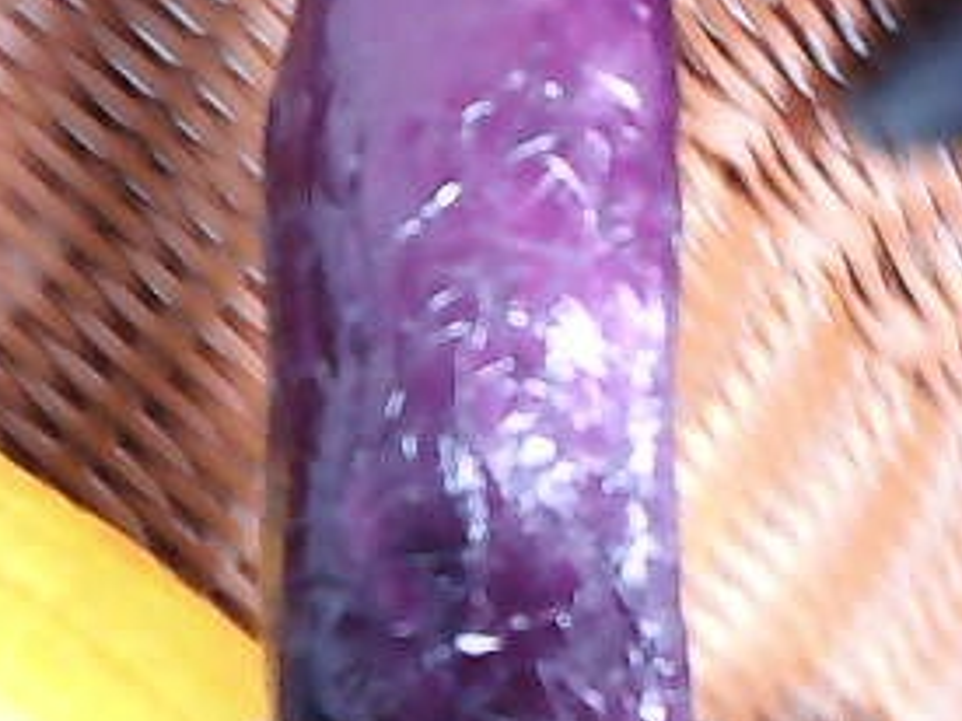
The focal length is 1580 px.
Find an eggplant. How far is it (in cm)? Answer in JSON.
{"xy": [484, 428], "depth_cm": 10.9}
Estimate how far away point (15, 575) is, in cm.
20.8
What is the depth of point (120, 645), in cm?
21.0
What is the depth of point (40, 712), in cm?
20.3
